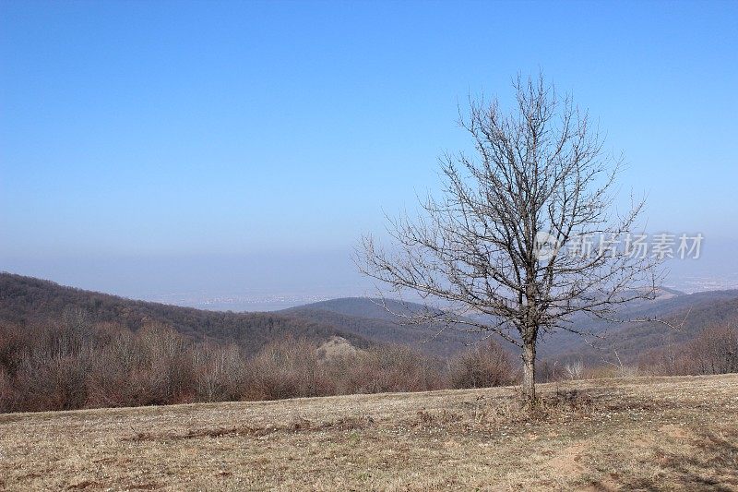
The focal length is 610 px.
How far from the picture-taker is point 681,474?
7758mm

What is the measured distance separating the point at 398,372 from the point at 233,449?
158 ft

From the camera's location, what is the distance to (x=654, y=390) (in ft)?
56.7

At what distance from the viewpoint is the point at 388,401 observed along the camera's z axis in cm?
2069

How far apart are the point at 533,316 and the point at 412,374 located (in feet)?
156

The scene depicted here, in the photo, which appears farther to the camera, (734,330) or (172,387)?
(734,330)

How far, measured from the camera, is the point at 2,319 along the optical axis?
216 ft

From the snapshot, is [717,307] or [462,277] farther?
[717,307]

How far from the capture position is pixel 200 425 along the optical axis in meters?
14.8

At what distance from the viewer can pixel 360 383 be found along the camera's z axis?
180 feet

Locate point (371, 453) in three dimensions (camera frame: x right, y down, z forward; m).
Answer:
(0.04, 3.40, 9.92)

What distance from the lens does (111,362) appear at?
1869 inches

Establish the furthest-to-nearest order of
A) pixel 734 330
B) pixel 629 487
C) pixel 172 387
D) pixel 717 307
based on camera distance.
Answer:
pixel 717 307 > pixel 734 330 > pixel 172 387 > pixel 629 487

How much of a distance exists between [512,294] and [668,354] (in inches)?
2132

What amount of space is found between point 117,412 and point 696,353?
5445 cm

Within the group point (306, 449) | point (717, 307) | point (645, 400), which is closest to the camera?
point (306, 449)

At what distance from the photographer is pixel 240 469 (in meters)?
9.23

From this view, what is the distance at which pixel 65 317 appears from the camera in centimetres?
6325

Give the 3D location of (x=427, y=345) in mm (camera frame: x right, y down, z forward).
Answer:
(6504, 11062, 67188)

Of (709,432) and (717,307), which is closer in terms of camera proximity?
(709,432)

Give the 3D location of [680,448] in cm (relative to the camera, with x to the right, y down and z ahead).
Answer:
(461, 299, 896)

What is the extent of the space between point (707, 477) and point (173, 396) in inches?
1618

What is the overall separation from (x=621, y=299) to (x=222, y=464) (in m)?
7.89
